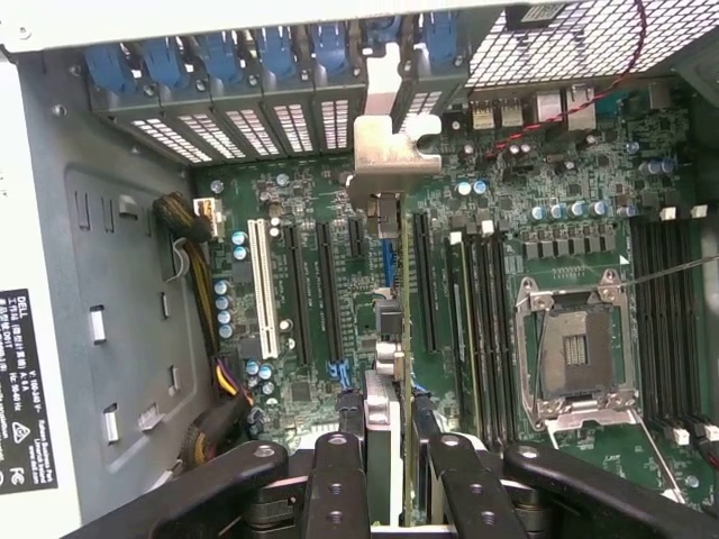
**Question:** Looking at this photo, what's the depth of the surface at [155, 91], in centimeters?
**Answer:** 17.0 centimeters

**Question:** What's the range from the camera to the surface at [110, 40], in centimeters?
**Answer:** 13.1 centimeters

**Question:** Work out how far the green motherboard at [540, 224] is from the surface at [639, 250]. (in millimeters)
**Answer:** 68 millimeters

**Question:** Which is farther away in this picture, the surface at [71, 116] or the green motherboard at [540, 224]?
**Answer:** the green motherboard at [540, 224]

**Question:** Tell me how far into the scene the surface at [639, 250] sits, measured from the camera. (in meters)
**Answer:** 0.287 meters

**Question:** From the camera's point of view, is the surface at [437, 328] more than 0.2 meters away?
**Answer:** yep

